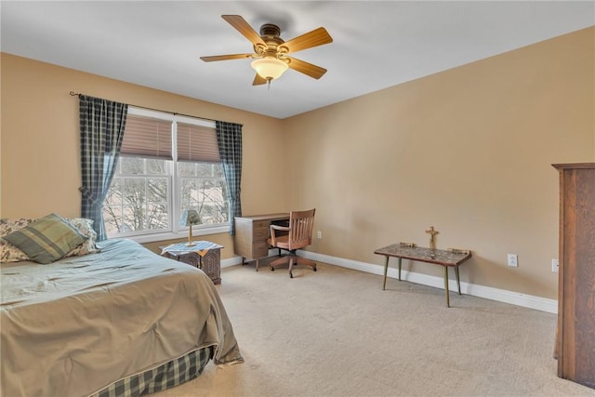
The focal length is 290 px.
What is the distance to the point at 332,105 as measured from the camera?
4.31 metres

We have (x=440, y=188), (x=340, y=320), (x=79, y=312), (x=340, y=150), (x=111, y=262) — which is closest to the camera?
(x=79, y=312)

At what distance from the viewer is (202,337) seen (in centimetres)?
178

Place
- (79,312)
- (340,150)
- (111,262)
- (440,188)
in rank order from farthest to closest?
1. (340,150)
2. (440,188)
3. (111,262)
4. (79,312)

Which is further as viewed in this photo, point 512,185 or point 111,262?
point 512,185

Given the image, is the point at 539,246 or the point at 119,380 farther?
the point at 539,246

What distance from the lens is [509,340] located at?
214cm

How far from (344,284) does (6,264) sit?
3096 mm

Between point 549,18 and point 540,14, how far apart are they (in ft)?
0.40

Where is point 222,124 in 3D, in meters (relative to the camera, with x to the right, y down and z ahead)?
(-1.12, -1.11, 4.26)

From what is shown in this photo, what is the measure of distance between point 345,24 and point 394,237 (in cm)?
249

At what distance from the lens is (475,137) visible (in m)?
2.99

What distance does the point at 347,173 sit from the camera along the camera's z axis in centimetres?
417

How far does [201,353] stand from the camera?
1.78m

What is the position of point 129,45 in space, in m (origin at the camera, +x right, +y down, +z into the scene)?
(-1.49, -1.36, 2.54)

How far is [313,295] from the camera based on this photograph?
3.12m

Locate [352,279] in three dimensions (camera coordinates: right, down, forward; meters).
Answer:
(0.70, 1.03, 3.63)

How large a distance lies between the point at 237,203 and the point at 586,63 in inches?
161

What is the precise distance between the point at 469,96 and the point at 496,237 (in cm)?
149

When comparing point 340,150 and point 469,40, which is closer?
point 469,40

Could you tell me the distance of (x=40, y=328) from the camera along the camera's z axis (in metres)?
1.27

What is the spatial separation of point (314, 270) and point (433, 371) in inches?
91.3

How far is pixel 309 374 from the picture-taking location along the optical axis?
1797mm
